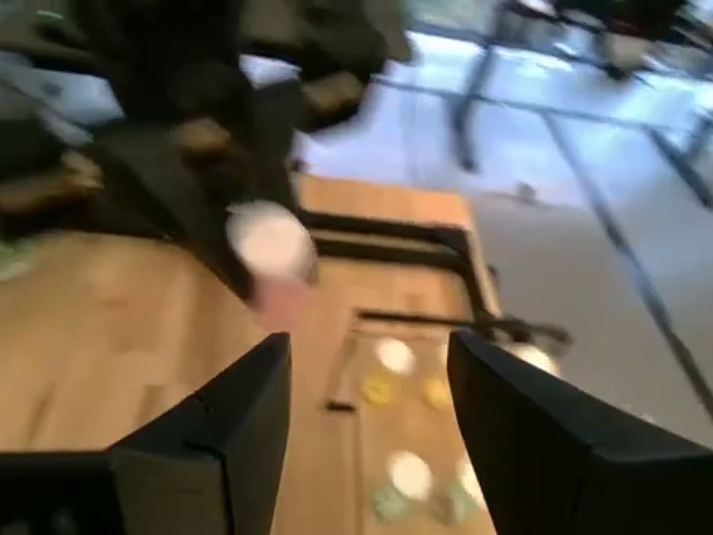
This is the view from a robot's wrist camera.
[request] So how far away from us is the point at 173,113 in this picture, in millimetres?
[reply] 189
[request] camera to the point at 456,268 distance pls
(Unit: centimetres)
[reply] 73.1
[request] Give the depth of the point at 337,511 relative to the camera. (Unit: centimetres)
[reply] 47.1
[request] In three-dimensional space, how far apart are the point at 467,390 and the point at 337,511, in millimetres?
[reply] 435
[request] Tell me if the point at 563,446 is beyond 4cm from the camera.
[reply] yes
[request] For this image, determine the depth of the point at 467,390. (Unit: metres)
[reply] 0.096
